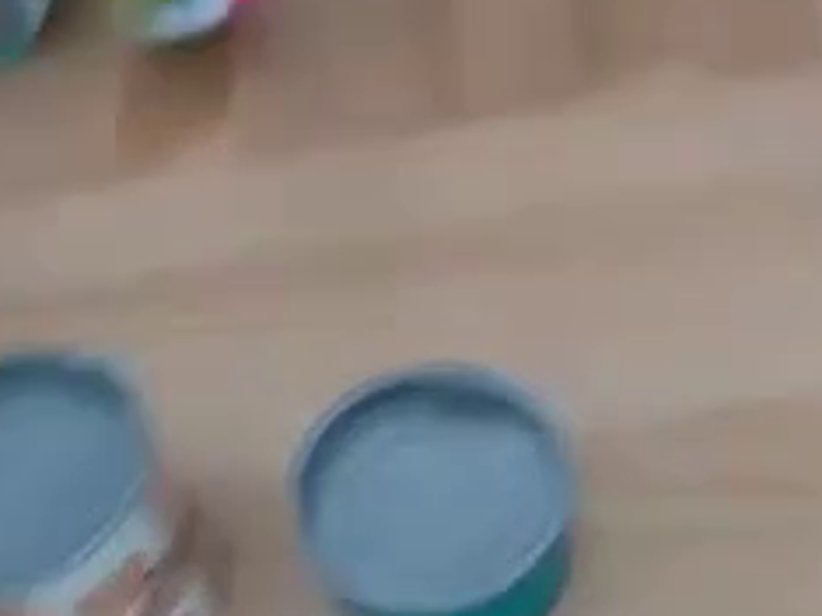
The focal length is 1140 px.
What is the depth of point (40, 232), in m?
0.362
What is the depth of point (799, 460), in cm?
28.6
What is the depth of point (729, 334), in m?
0.310
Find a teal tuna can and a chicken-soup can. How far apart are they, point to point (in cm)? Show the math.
Teal tuna can: at (431, 481), depth ≈ 26.4 cm
Chicken-soup can: at (36, 530), depth ≈ 23.8 cm
Offset across the image ≈ 8.3 cm
Depth offset = 26.4 − 23.8 = 2.6 cm
Distance = √(offset across the image² + depth offset²) = √(8.3² + 2.6²) = 8.7 cm
